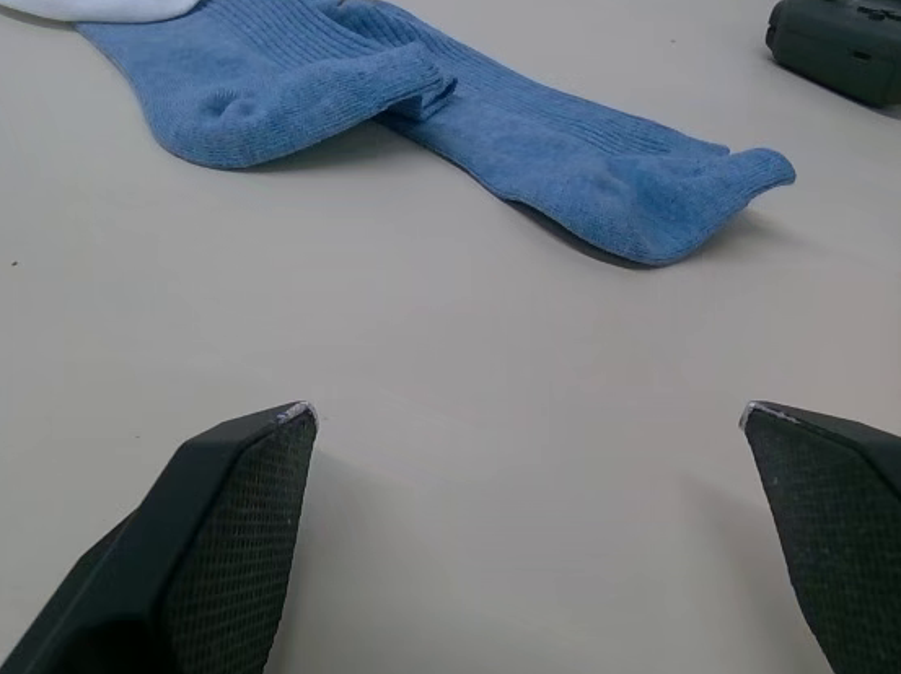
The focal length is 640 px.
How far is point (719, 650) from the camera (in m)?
0.10
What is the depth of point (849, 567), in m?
0.07
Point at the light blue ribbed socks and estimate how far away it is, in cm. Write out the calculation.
Location: (432, 108)
Edge pixels: (78, 30), (776, 186)
Size in the image = √((776 − 78)² + (186 − 30)²) = 715 px
True size ≈ 24.5 cm
Distance from the camera = focal length × true size / size in the image = 640 × 24.5 / 715 = 21.9 cm
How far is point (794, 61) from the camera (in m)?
0.35
